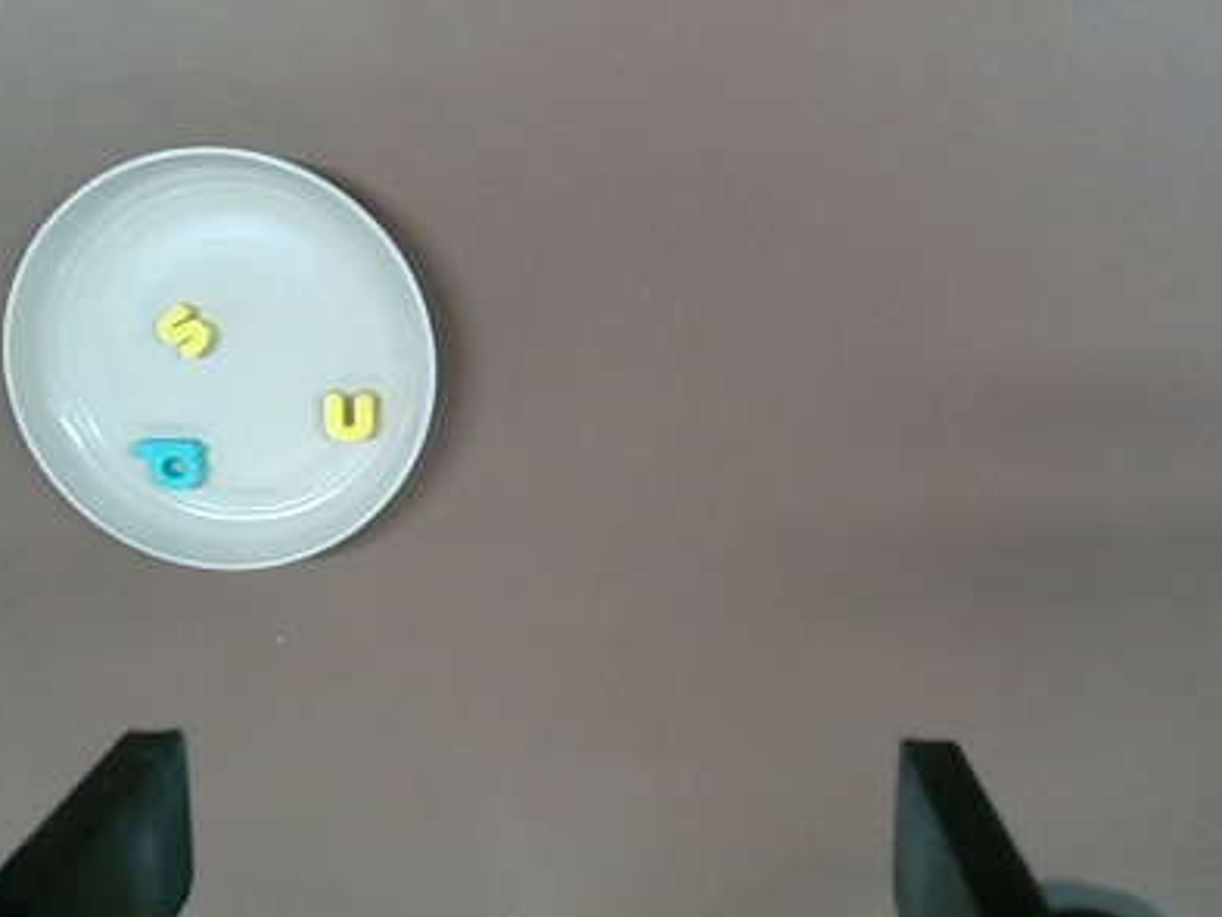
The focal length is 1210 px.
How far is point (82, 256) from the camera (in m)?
0.553
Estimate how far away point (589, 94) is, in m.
0.554
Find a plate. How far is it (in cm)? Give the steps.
Position in the image: (222, 355)
Edges: (4, 360), (433, 360)
Span in the image = 433 − 4 = 429 px
Physical span ≈ 19.7 cm
Distance from the camera = focal length × physical span ÷ span in the image = 1210 × 19.7 ÷ 429 = 55.6 cm
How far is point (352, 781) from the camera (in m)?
0.616
